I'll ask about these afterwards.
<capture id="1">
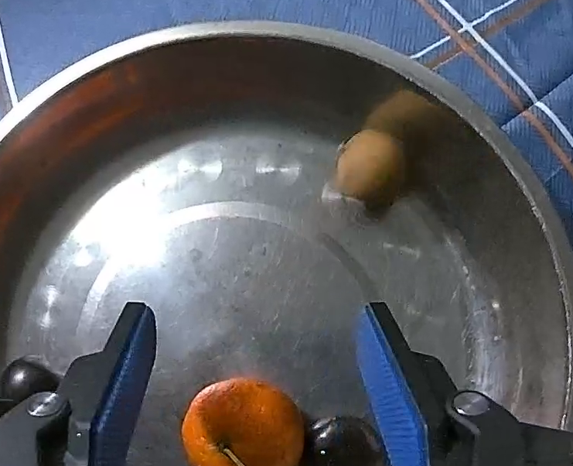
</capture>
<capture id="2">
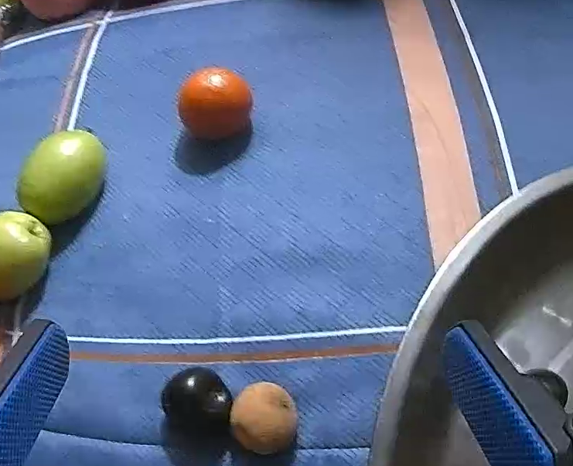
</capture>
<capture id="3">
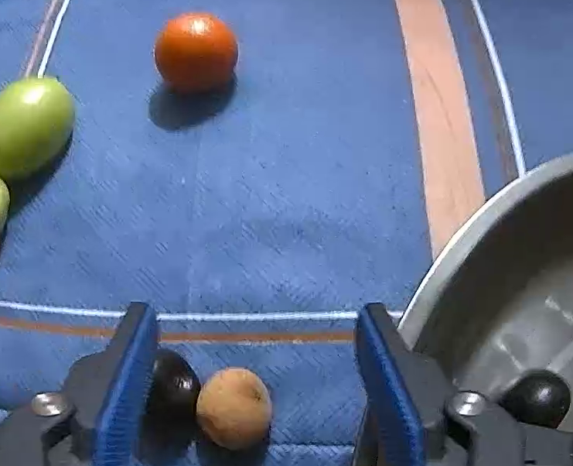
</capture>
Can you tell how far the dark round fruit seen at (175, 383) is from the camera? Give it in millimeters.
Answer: 141 millimetres.
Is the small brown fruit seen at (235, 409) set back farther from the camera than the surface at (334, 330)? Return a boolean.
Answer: False
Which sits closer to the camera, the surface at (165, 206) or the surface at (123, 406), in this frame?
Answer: The surface at (123, 406).
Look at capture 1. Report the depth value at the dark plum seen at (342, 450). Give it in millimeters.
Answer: 132 millimetres.
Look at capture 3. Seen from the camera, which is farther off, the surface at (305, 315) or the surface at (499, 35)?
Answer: The surface at (499, 35).
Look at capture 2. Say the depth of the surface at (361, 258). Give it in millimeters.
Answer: 196 millimetres.
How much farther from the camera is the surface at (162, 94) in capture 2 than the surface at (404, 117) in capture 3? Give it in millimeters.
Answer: 58 millimetres.
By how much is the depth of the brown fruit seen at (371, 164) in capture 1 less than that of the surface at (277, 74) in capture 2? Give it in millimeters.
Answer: 87 millimetres.
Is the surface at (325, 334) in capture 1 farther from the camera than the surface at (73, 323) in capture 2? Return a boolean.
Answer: False
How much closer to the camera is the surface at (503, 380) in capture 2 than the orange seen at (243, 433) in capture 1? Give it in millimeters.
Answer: 38 millimetres.
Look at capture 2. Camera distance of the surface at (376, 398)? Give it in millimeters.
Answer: 169 millimetres.
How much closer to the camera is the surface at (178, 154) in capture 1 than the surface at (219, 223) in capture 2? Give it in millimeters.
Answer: 31 millimetres.
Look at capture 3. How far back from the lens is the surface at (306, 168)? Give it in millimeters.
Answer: 186 millimetres.
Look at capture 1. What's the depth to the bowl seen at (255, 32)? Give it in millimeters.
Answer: 157 millimetres.
